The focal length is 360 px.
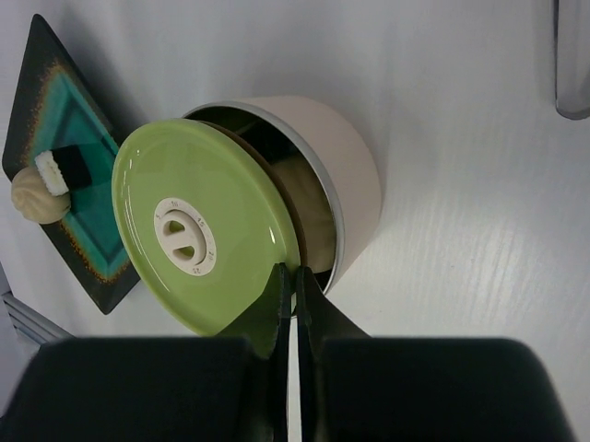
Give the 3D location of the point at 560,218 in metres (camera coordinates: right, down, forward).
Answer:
(0.120, -0.003, 0.163)

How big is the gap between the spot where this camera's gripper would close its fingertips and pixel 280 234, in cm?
1.9

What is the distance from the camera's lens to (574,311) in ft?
0.570

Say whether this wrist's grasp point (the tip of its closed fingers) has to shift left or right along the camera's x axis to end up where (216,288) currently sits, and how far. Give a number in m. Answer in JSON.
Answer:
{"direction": "left", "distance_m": 0.040}

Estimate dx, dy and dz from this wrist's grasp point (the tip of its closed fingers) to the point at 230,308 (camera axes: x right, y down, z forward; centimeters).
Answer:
(-3.2, 2.3, 3.2)

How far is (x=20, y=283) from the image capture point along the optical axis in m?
0.576

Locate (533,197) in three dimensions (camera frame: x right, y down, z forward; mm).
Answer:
(109, -13, 166)

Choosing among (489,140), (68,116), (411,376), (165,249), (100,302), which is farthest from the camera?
(100,302)

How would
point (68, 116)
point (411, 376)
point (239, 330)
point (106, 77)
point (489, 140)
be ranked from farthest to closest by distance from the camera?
1. point (68, 116)
2. point (106, 77)
3. point (489, 140)
4. point (239, 330)
5. point (411, 376)

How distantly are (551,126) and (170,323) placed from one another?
0.362m

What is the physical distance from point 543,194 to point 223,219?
145mm

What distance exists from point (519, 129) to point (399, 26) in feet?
0.239

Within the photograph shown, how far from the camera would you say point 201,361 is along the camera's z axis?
0.033 metres

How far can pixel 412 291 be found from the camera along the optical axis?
0.216 m

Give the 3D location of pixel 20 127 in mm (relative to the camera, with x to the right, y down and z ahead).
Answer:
(-273, -96, 351)

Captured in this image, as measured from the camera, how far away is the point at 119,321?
43.9 centimetres

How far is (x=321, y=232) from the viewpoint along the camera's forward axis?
152mm

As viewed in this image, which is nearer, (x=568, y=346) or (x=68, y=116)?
(x=568, y=346)

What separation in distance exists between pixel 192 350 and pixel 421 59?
0.580ft

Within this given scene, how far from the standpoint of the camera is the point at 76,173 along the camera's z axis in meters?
0.328

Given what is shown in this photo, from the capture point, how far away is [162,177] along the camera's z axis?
16.9 centimetres

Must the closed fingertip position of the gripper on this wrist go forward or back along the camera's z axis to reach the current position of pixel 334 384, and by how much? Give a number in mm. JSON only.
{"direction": "back", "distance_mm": 117}

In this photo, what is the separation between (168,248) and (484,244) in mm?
163

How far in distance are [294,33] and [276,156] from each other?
0.090m

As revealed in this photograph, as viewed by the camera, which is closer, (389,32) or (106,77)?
(389,32)

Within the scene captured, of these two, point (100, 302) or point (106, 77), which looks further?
point (100, 302)

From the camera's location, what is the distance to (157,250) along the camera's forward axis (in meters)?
0.195
